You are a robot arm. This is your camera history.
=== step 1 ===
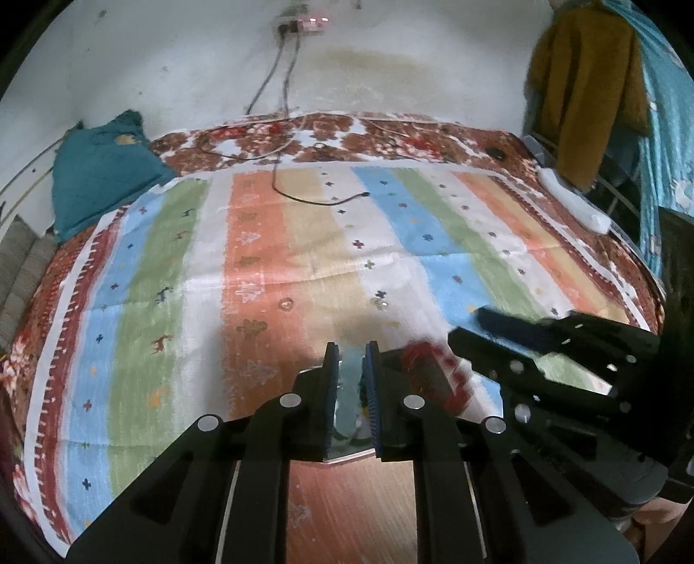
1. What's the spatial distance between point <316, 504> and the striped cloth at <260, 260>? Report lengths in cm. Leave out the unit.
35
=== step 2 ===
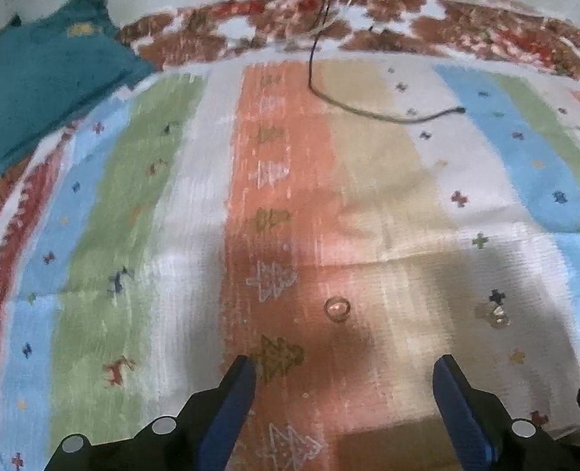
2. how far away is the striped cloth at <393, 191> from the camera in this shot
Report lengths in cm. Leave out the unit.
32
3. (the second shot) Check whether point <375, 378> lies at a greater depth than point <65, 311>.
no
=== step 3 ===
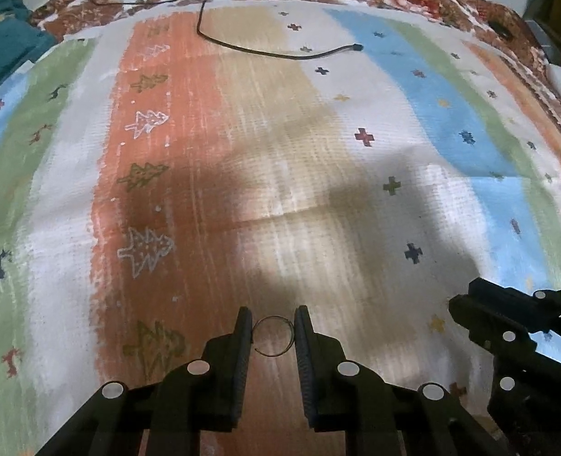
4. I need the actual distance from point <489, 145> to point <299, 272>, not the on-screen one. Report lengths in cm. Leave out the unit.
29
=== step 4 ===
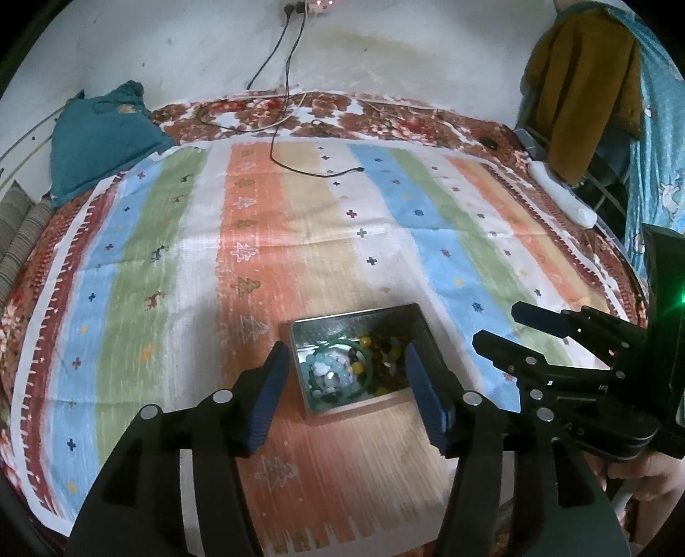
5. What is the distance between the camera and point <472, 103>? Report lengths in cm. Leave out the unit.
94
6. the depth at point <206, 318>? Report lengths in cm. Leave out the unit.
29
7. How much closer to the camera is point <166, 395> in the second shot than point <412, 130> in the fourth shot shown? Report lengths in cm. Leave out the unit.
61
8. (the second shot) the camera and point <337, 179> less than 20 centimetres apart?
no
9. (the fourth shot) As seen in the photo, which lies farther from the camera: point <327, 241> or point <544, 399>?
point <327, 241>
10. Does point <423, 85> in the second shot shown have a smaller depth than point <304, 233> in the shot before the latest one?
no
